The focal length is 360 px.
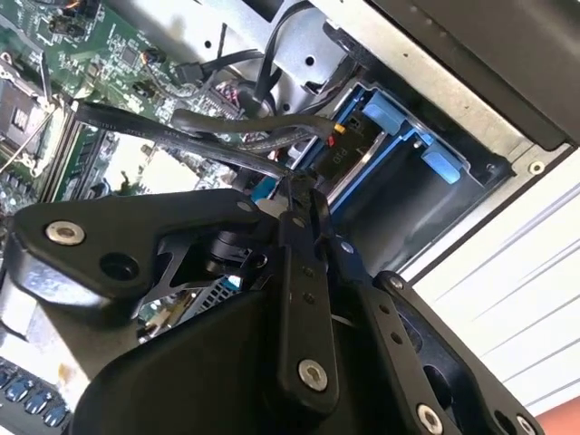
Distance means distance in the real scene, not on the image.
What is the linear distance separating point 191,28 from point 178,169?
0.118 m

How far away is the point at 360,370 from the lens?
77 millimetres

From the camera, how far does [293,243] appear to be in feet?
0.334

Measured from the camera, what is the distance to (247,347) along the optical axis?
0.072m

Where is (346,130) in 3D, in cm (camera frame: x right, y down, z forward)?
(2.4, -3.5, 14.8)

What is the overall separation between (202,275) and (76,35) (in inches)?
11.92

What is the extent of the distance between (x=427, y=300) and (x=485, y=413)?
0.951ft

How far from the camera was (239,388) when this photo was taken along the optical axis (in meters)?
0.063

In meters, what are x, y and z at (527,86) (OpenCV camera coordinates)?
(0.078, -0.043, 0.116)

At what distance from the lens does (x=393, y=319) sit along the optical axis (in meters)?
0.087

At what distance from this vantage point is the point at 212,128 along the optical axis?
14.6 centimetres

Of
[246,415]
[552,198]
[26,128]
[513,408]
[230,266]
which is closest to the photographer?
[246,415]

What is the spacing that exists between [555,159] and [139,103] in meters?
0.304

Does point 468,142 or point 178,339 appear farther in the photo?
point 468,142

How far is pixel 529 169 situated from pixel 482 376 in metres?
0.079

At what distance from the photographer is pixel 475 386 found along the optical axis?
0.083 metres

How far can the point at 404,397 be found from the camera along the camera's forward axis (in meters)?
0.065

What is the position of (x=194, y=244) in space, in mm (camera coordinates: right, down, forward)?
(-27, 8, 104)

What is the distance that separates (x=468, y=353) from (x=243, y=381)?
0.063 meters

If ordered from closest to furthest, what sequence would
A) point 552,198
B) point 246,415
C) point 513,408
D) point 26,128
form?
point 246,415 < point 513,408 < point 552,198 < point 26,128

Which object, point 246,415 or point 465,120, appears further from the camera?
point 465,120

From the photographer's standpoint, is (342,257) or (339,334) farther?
(342,257)

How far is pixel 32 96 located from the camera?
32.7 centimetres
